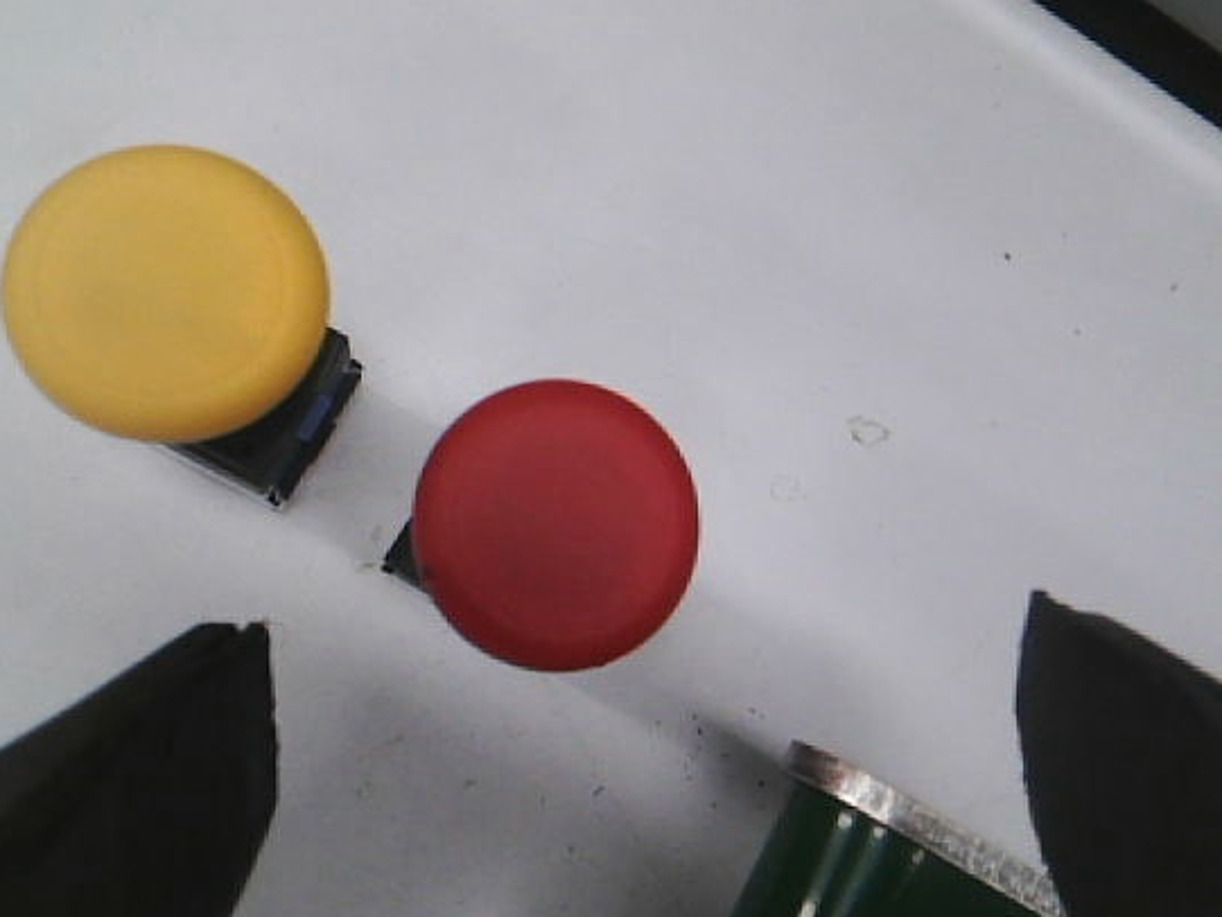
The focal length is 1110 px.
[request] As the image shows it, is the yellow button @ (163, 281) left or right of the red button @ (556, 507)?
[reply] Left.
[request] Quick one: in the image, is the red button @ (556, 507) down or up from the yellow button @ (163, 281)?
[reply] Down.
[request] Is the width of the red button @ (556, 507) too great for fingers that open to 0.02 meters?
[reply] Yes.
